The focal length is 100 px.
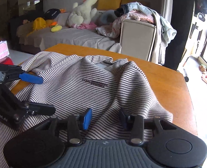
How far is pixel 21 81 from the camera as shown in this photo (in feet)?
0.75

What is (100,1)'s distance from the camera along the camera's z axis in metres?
1.22

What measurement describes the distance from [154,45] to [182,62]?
0.91 m

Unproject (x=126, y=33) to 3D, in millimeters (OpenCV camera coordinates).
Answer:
(164, -361, 672)

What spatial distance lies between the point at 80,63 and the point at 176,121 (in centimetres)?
25.6

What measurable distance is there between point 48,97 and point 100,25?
4.227 feet

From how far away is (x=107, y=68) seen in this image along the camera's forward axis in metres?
0.26

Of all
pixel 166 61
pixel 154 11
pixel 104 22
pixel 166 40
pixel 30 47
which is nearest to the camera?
pixel 154 11

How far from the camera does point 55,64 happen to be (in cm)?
25.3

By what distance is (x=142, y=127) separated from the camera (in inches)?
2.73

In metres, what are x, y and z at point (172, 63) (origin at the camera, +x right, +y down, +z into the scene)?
(0.824, -0.255, 1.033)

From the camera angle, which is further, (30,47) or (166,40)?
(30,47)

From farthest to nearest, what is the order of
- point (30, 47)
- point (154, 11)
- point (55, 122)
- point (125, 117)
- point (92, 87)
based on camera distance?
point (30, 47), point (154, 11), point (92, 87), point (125, 117), point (55, 122)

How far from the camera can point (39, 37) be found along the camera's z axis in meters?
1.19

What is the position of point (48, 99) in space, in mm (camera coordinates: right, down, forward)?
(-106, 29, 181)

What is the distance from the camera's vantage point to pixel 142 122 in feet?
0.26

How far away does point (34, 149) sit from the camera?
0.04 metres

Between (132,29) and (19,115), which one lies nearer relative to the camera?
(19,115)

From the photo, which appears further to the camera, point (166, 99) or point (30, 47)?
point (30, 47)

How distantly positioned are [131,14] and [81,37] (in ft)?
1.69

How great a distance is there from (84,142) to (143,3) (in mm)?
1595

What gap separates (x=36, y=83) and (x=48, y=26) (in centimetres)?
197.7

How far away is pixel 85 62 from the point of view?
24.6cm
